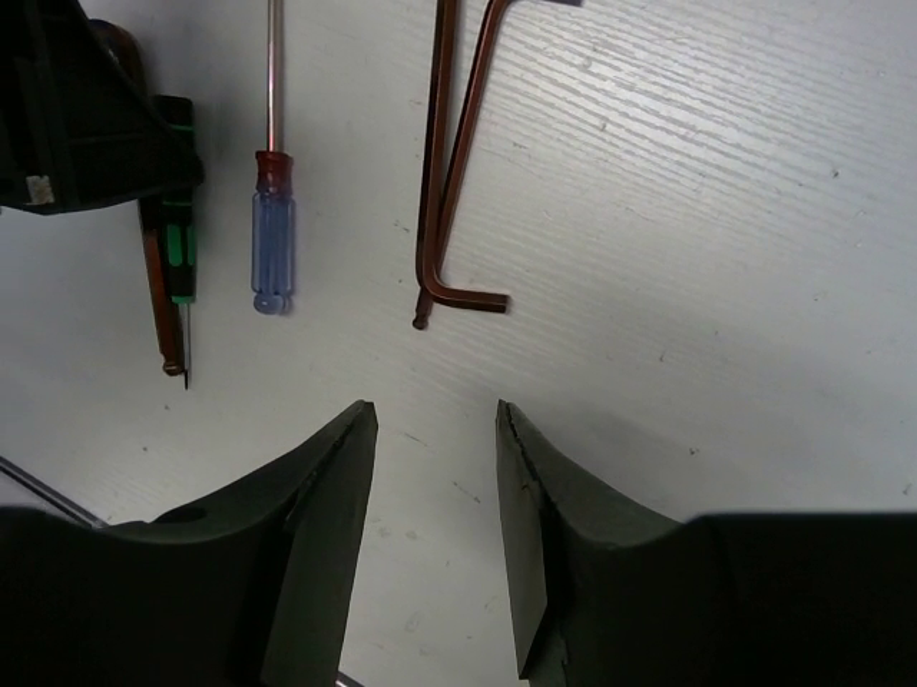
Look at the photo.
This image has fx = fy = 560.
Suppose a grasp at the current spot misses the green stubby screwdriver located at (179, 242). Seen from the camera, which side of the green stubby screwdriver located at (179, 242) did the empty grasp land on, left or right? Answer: right
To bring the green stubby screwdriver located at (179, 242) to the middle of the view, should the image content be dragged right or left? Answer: right
